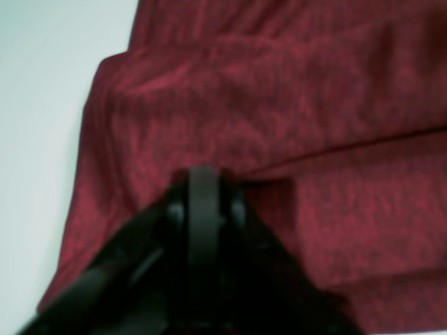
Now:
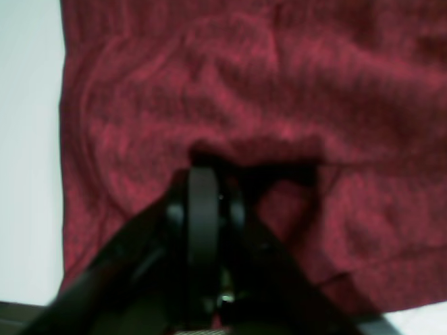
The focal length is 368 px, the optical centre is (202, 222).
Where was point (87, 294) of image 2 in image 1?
on the gripper
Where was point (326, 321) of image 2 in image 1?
on the gripper
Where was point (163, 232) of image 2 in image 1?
on the gripper
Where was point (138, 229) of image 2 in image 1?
on the gripper
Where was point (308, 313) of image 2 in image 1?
on the gripper
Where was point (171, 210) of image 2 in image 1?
on the gripper
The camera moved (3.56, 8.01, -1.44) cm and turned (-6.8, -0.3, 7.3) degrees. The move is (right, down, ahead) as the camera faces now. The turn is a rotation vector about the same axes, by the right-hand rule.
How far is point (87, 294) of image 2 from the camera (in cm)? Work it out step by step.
In image 1: it moves with the camera, so can't triangulate
Depth ≈ 7.0 cm
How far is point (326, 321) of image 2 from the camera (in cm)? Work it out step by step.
In image 1: it moves with the camera, so can't triangulate
Depth ≈ 6.6 cm
